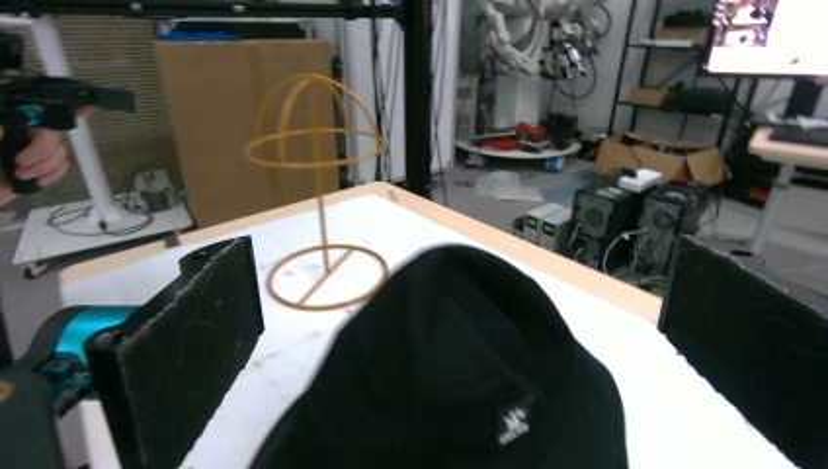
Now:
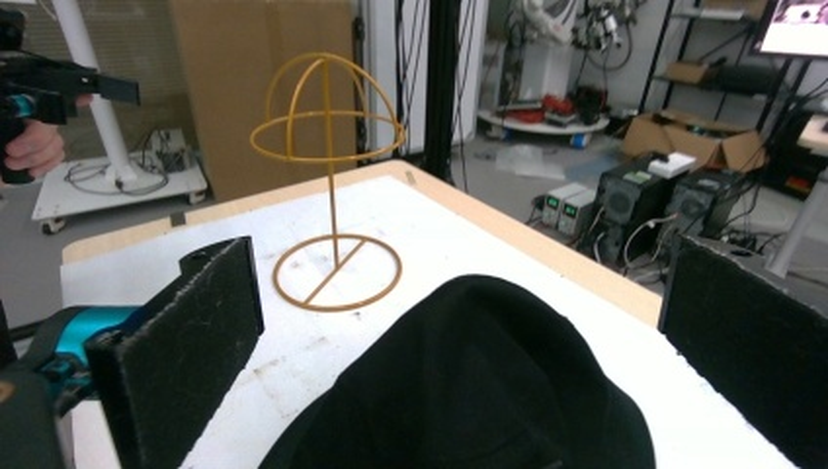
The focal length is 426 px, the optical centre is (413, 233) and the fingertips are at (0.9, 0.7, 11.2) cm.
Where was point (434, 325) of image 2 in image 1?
[417, 279]
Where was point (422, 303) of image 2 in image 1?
[408, 265]
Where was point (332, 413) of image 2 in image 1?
[332, 366]
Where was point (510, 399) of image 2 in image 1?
[486, 343]
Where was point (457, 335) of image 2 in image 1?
[436, 287]
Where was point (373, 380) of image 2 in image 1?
[368, 330]
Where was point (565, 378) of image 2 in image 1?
[535, 333]
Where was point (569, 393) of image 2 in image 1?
[538, 344]
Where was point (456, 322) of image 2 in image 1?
[434, 276]
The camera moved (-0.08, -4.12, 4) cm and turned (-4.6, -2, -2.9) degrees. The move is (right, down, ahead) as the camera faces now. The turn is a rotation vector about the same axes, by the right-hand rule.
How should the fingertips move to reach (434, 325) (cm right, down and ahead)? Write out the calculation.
Match in image 1: (417, 279)
Lens distortion: small
With the camera's turn undone = (417, 279) rotated by (4.6, 2, 2.9) degrees = (430, 245)
Parallax in y = 245 − 325 = -80 px
Pixels from centre = 245 − 233 = 12 px
Depth = (focal length × move down − pixels from centre × move ahead) / parallax = (426 × (-4.12) − 12 × 4) / (-80) = (-1755.12 − 48) / (-80) = -1803.12 / (-80) = 22.5 cm
Right of the camera = (x − centre x) × depth / focal length = (434 − 413) × 22.5 / 426 = 1.1 cm
Down from the camera = (y − centre y) × depth / focal length = (325 − 233) × 22.5 / 426 = 4.9 cm
From the fingertips = (right, down, depth) − fingertips = (1.1, 4.9, 22.5) − (0.9, 0.7, 11.2) = (0.2, 4.2, 11.3) cm
Would closing now pinch that exact spot? no
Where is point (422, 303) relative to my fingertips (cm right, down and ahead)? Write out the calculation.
Match in image 1: (408, 265)
Lens distortion: small
With the camera's turn undone = (408, 265) rotated by (4.6, 2, 2.9) degrees = (422, 231)
Parallax in y = 231 − 303 = -72 px
Pixels from centre = 231 − 233 = -2 px
Depth = (focal length × move down − pixels from centre × move ahead) / parallax = (426 × (-4.12) − (-2) × 4) / (-72) = (-1755.12 − (-8)) / (-72) = -1747.12 / (-72) = 24.3 cm
Right of the camera = (x − centre x) × depth / focal length = (422 − 413) × 24.3 / 426 = 0.5 cm
Down from the camera = (y − centre y) × depth / focal length = (303 − 233) × 24.3 / 426 = 4.0 cm
From the fingertips = (right, down, depth) − fingertips = (0.5, 4.0, 24.3) − (0.9, 0.7, 11.2) = (-0.4, 3.3, 13.1) cm
Would closing now pinch that exact spot? no
